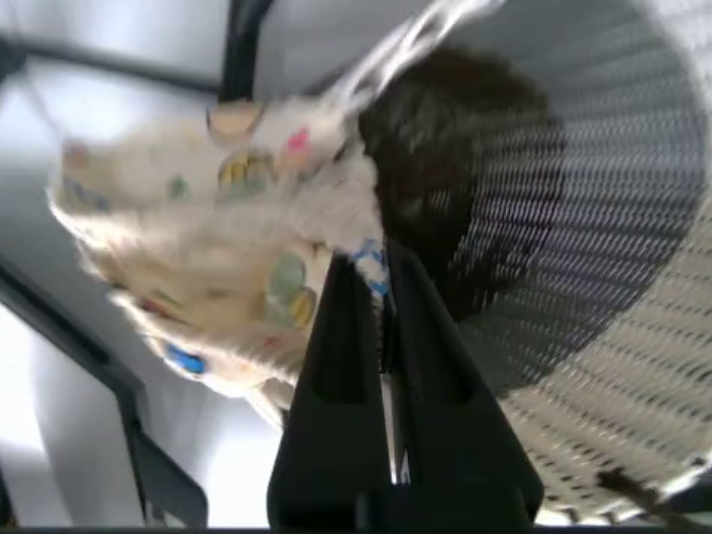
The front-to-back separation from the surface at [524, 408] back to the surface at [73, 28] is 119 mm.
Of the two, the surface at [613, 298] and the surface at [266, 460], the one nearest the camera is the surface at [613, 298].
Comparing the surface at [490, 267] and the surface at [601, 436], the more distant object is the surface at [490, 267].
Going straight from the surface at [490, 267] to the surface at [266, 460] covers 426 mm.
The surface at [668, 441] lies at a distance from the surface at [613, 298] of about 189 mm.
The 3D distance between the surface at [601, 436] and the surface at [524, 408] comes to 68 mm.
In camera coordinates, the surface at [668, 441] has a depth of 324 mm.
